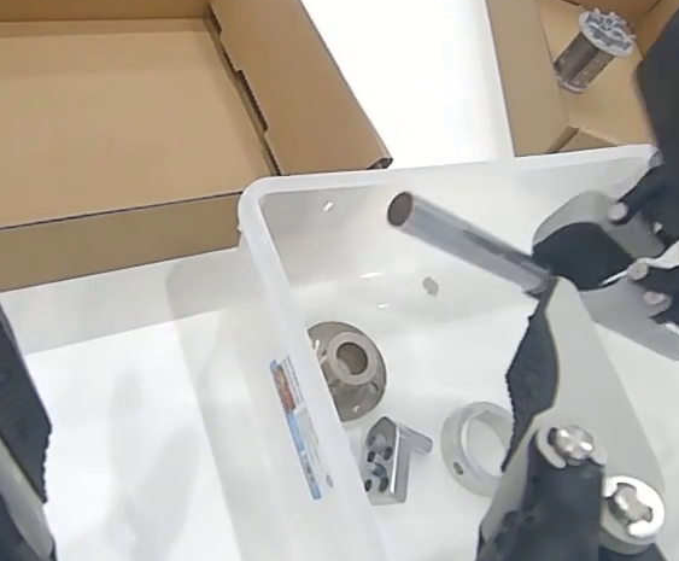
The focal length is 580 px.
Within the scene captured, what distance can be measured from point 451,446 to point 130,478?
0.588ft

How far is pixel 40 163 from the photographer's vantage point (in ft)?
1.043

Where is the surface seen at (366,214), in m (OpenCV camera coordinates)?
(0.014, -0.036, 0.316)

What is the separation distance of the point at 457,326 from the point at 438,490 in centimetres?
10.7

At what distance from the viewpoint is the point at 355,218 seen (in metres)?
0.316

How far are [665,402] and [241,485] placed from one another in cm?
28.4

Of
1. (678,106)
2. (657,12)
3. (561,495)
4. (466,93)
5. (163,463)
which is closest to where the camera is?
(561,495)

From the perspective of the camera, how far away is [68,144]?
332mm

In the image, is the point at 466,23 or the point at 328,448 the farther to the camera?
the point at 466,23

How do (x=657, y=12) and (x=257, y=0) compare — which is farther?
(x=657, y=12)

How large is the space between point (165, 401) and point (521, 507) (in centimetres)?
23.3

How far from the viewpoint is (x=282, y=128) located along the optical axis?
1.231 feet

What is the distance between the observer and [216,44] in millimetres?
424

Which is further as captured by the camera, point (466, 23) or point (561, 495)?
point (466, 23)

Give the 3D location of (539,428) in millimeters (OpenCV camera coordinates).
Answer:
(29, 22, 93)

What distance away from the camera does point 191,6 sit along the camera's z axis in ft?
1.379

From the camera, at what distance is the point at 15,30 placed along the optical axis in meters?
0.355

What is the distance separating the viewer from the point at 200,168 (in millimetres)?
365

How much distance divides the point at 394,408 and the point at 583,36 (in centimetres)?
39.9

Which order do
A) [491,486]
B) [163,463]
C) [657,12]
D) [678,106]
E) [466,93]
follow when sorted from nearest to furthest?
[678,106] < [163,463] < [491,486] < [466,93] < [657,12]

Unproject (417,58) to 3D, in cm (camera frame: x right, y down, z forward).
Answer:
(6.8, -19.4, 51.6)

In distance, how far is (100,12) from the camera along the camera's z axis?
0.385m

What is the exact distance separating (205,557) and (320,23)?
41.7cm
